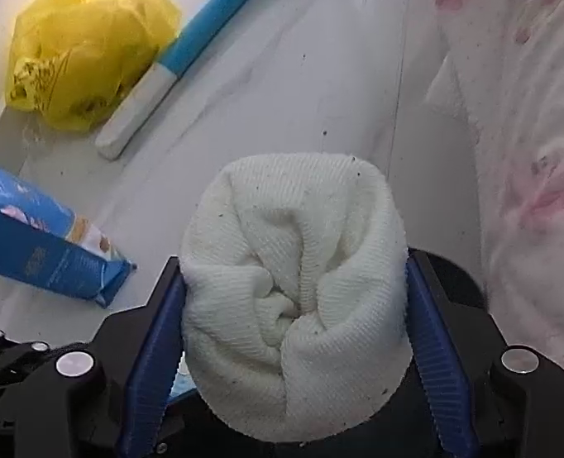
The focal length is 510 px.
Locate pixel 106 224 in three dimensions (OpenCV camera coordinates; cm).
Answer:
(-28.0, 0.0, 78.3)

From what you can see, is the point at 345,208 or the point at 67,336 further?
the point at 67,336

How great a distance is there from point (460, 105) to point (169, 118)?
47.1 cm

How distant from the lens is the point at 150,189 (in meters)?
0.784

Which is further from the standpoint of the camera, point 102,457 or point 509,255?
point 509,255

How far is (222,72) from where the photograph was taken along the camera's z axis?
84.1cm

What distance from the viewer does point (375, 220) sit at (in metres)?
0.118

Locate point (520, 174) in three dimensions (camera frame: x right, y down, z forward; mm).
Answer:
(114, -23, 224)

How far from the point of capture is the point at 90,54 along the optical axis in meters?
0.770

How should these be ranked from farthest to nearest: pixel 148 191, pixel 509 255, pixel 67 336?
1. pixel 148 191
2. pixel 67 336
3. pixel 509 255

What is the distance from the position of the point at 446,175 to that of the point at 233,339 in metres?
0.573

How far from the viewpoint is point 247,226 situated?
4.63 inches

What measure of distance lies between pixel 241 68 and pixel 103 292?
0.431 metres

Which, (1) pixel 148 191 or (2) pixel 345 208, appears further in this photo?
(1) pixel 148 191

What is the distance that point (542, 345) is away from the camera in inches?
6.58

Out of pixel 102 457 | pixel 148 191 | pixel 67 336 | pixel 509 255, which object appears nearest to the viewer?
pixel 102 457

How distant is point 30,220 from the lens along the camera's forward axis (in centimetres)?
56.9

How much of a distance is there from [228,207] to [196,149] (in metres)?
0.687

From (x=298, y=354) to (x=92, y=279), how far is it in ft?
2.061

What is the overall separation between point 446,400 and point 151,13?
875 mm

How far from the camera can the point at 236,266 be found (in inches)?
4.59

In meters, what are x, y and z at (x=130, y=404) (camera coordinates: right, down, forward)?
(-0.024, 0.029, 0.077)

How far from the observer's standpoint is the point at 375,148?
68.6 centimetres
